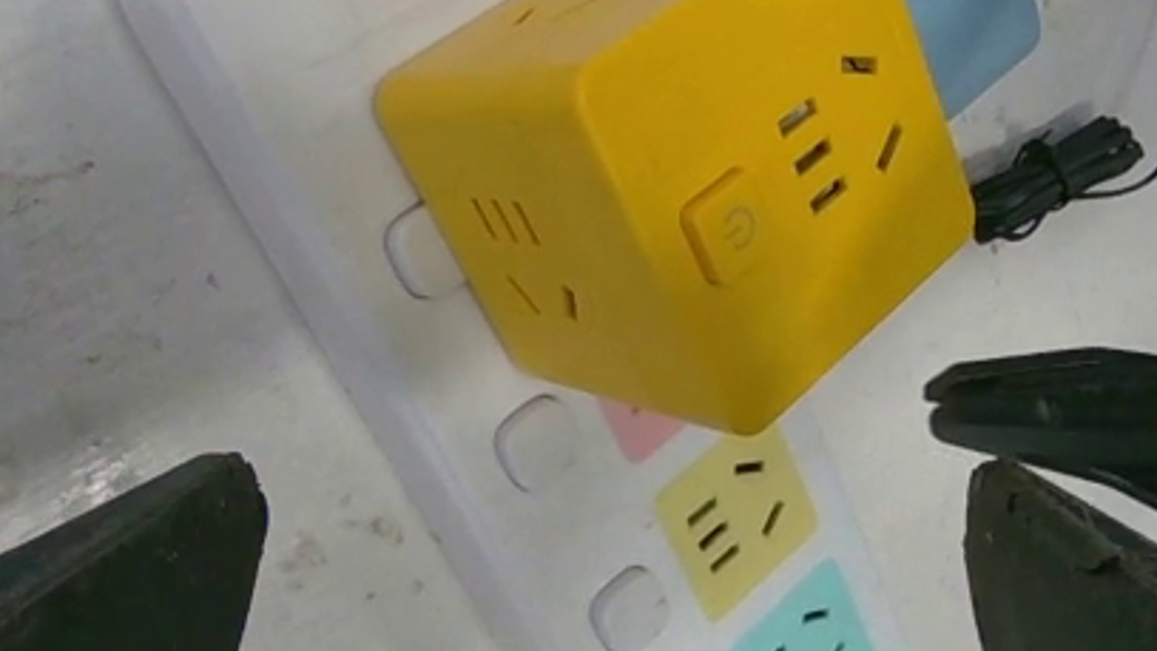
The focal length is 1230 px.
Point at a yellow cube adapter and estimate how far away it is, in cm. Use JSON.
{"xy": [669, 132], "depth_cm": 16.0}
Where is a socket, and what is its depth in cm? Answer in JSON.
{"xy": [734, 510], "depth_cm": 25.5}
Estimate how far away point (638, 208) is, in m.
0.16
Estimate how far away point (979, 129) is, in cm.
32.6
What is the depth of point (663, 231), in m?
0.16
